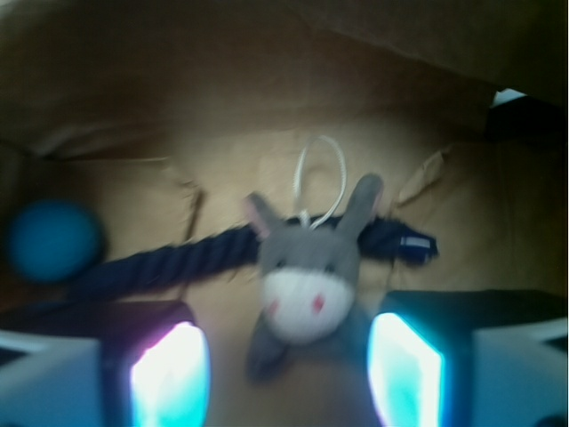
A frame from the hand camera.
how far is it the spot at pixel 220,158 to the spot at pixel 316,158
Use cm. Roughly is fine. About 5 cm
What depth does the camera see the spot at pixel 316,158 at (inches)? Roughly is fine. About 6 in
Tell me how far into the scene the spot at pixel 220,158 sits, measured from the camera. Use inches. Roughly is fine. About 6 in
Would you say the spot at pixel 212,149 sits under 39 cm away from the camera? Yep
